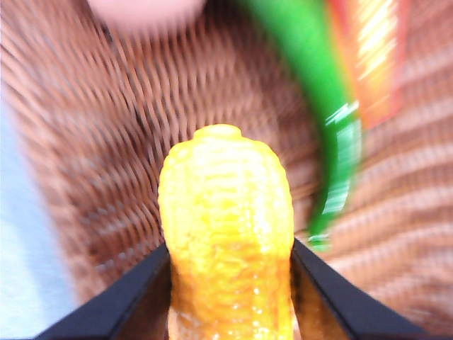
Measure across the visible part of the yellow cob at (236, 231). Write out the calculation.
Real span ~ 4.2 cm
Edges: (163, 231), (293, 231)
Span in pixels = 293 - 163 = 130 px
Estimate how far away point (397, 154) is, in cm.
17.0
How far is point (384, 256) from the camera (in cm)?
18.0
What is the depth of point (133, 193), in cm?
18.3
